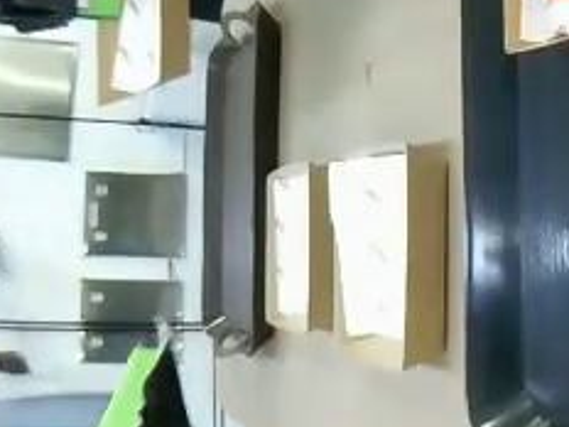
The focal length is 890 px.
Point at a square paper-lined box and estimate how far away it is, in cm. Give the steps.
Location: (388, 195)
Edges: (388, 150), (388, 366)
Size in pixels = 366 − 150 = 216 px
True size ≈ 14.5 cm
Depth = focal length × true size / size in pixels = 890 × 14.5 / 216 = 59.7 cm
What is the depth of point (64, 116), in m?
4.036
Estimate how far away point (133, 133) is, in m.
4.157
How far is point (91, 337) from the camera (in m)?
3.965
